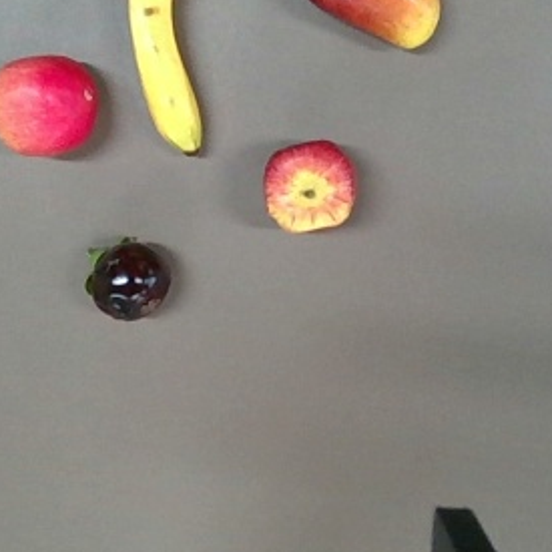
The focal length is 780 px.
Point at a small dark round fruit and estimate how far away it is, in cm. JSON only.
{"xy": [131, 280], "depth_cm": 58.1}
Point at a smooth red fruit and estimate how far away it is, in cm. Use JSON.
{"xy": [45, 105], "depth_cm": 54.2}
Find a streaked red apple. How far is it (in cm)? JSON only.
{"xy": [312, 189], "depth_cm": 54.5}
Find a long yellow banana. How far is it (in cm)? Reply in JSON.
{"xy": [165, 17], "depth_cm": 55.9}
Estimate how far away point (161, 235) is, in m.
0.623
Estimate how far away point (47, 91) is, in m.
0.541
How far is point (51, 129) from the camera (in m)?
0.550
